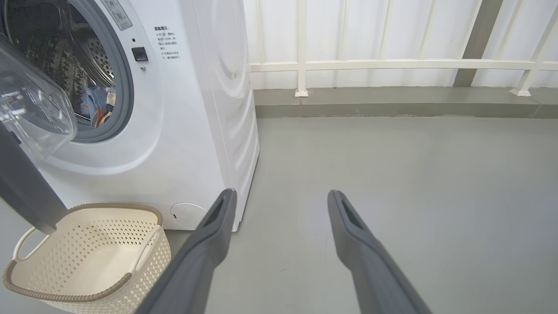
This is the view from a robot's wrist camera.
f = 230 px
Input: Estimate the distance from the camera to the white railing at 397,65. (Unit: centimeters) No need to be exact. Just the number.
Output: 110
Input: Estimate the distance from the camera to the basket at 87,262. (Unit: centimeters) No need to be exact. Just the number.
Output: 55
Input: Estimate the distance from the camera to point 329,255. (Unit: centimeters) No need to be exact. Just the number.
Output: 53
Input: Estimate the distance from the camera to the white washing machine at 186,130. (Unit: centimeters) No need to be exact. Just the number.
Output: 42
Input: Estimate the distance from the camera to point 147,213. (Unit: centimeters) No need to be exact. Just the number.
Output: 52
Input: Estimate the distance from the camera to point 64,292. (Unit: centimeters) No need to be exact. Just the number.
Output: 49
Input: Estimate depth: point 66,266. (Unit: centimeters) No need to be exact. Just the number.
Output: 51
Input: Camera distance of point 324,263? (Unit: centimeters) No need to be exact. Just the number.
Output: 51
